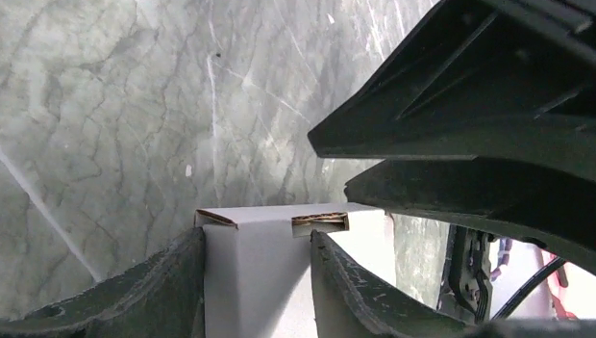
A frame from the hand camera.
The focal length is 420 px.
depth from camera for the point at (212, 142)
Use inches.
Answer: Approx. 6.4 inches
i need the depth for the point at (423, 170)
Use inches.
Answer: Approx. 7.4 inches
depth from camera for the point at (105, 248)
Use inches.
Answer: Approx. 4.8 inches
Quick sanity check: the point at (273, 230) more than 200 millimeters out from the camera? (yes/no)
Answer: No
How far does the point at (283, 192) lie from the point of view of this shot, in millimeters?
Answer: Approx. 192 millimeters
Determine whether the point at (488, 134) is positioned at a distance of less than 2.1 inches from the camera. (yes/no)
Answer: No
